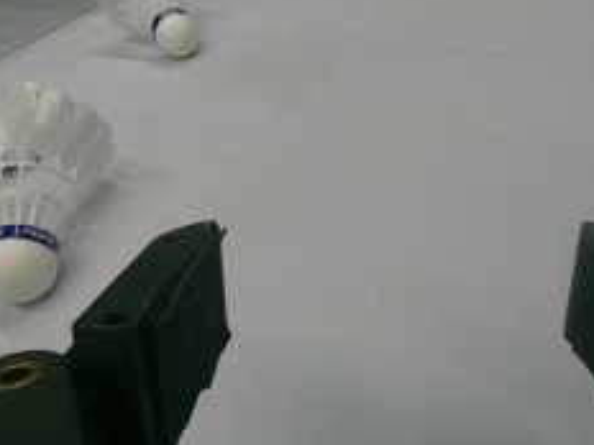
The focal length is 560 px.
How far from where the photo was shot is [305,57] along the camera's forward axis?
1.079ft

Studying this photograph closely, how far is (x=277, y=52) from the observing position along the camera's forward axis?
0.340m

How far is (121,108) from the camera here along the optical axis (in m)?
0.322

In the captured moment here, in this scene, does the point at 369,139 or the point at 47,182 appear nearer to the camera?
the point at 47,182

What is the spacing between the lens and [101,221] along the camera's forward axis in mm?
243

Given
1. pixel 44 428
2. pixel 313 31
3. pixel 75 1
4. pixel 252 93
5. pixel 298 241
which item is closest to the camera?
pixel 44 428

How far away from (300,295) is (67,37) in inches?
13.17

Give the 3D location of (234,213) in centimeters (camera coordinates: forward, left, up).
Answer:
(22.9, 2.5, 0.3)

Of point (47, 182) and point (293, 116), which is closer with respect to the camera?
point (47, 182)

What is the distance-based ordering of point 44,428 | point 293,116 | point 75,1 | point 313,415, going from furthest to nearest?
1. point 75,1
2. point 293,116
3. point 313,415
4. point 44,428

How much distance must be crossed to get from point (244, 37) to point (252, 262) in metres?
0.211

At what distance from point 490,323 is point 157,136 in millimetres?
195

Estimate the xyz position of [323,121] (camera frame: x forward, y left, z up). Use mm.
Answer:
(270, -14, 48)

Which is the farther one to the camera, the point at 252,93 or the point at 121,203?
the point at 252,93

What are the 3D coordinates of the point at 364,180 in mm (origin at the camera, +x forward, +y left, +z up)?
(229, -28, 17)

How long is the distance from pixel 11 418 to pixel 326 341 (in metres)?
0.115

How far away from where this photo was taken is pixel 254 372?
0.167 m

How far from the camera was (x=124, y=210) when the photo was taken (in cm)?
24.5

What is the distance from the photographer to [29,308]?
8.25 inches

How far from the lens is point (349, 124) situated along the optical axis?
0.868 feet

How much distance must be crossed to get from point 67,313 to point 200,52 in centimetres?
21.2

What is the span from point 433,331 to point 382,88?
157mm

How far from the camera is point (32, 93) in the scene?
8.93 inches
